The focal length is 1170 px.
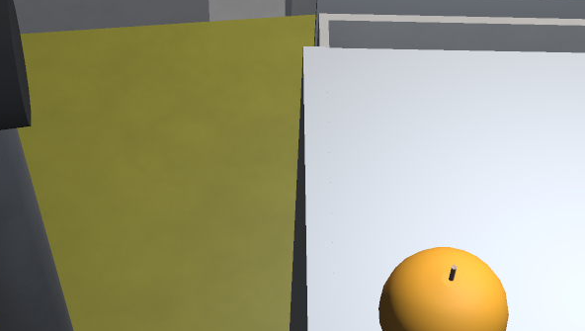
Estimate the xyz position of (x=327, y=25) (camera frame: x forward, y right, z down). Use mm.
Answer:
(1010, 30, -121)

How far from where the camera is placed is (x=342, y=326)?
596 millimetres

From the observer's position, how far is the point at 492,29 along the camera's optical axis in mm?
1023

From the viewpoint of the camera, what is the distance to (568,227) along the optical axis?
63.8 centimetres

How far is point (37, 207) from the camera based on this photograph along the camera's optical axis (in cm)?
83.2

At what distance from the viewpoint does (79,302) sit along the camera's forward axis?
134.2cm

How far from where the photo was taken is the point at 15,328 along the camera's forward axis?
932 millimetres

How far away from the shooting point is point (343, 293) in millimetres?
608

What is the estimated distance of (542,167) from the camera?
664 millimetres

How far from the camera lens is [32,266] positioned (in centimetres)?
85.9

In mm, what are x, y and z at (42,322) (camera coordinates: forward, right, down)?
(939, -198, 125)
